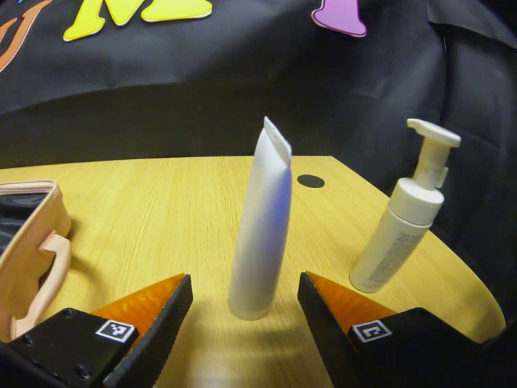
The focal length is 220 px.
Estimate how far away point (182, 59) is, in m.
0.321
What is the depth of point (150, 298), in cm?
9.8
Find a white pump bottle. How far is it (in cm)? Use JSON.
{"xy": [416, 199], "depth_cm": 11.5}
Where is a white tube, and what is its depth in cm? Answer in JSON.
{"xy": [263, 229], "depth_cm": 10.1}
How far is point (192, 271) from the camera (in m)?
0.186
